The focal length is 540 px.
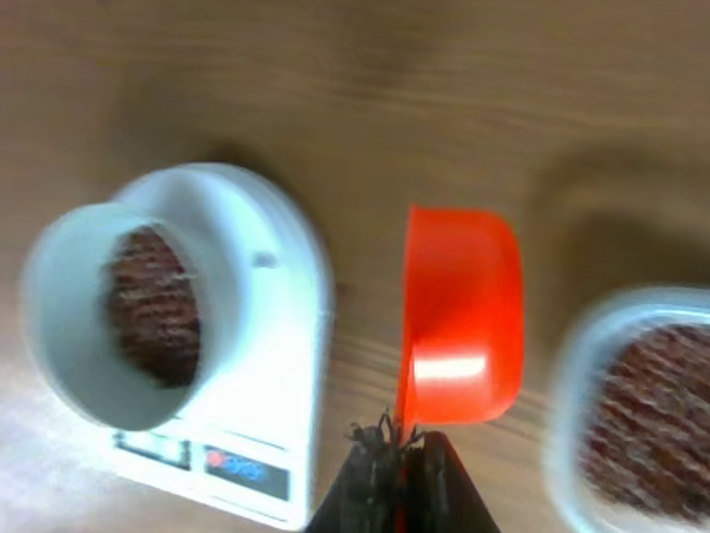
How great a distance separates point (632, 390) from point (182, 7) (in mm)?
341

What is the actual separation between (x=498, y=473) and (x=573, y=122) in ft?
0.655

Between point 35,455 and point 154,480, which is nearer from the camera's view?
point 154,480

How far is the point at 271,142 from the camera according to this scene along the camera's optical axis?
1.110ft

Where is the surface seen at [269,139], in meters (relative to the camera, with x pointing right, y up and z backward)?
(-0.051, 0.078, -0.339)

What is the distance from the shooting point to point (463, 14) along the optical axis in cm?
28.4

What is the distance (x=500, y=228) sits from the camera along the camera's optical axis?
0.129 metres

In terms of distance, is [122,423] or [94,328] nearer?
[122,423]

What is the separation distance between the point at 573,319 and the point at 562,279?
0.022 metres

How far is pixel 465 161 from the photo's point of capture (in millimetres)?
293

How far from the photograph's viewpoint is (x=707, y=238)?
0.249 m

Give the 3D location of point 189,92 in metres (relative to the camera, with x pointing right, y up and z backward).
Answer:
(-0.105, 0.112, -0.358)

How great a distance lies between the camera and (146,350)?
13.09 inches

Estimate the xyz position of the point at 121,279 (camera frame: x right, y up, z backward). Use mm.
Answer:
(-134, -8, -329)

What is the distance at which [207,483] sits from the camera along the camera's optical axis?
1.217 feet

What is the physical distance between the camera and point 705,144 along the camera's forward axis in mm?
245

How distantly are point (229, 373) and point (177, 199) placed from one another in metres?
0.104

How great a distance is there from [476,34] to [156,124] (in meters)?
0.217

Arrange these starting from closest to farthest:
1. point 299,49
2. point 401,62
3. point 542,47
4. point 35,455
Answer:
point 542,47
point 401,62
point 299,49
point 35,455

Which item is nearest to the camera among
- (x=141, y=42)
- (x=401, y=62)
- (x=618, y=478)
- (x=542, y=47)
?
(x=618, y=478)

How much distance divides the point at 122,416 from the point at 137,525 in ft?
0.545

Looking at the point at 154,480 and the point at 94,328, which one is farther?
the point at 154,480

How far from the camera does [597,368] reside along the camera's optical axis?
213 millimetres
